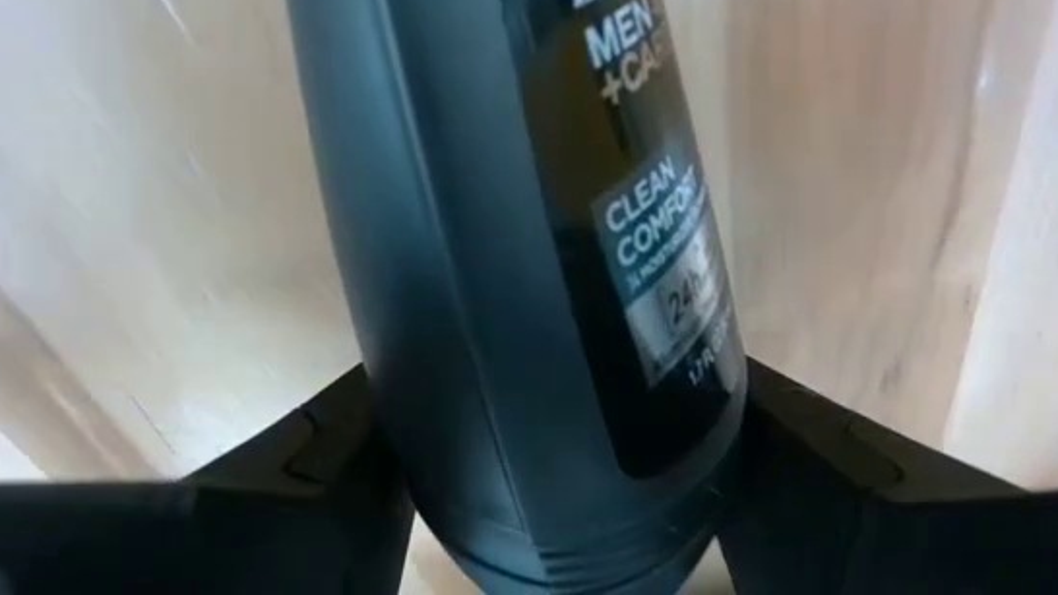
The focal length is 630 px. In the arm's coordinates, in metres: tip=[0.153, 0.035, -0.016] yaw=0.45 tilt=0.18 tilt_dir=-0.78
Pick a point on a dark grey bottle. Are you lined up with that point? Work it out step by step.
Dark grey bottle: at (533, 188)
Where the gripper would land: (555, 356)
Offset right in the picture: about -0.010 m
Offset up in the picture: about 0.047 m
Picture right, in the arm's axes = (cos(yaw), sin(yaw)) = (cos(0.45), sin(0.45)) = (0.900, 0.435)
Picture up, in the arm's axes = (-sin(yaw), cos(yaw)) = (-0.435, 0.900)
Move = offset right * picture right + offset up * picture up = -0.010 * (0.900, 0.435) + 0.047 * (-0.435, 0.900) = (-0.029, 0.038) m
New position = tip + move = (0.153, 0.035) + (-0.029, 0.038) = (0.124, 0.073) m
Length of the move = sqrt((-0.029)^2 + 0.038^2) = 0.048 m
Lined up (within 0.02 m)? 0.048 >= 0.02, so no
